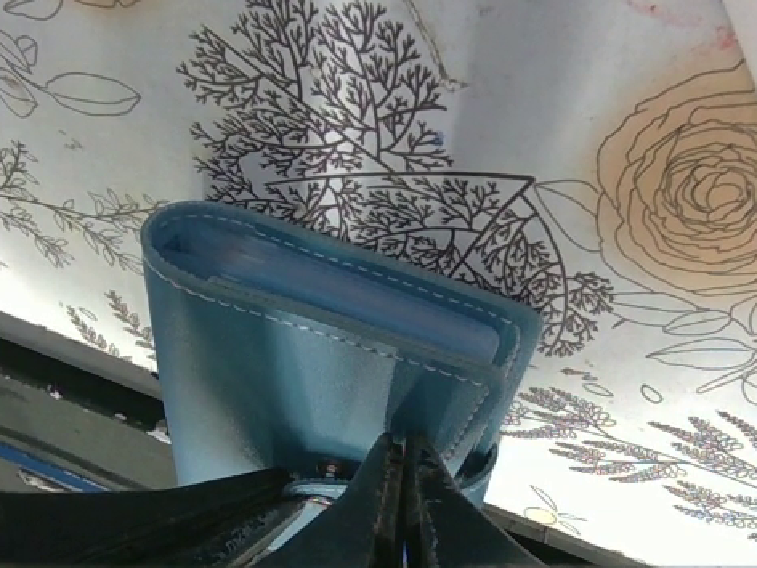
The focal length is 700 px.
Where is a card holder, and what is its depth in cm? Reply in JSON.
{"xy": [329, 347], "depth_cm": 13.0}
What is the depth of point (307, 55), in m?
0.11
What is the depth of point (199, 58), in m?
0.11
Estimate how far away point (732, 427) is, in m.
0.14
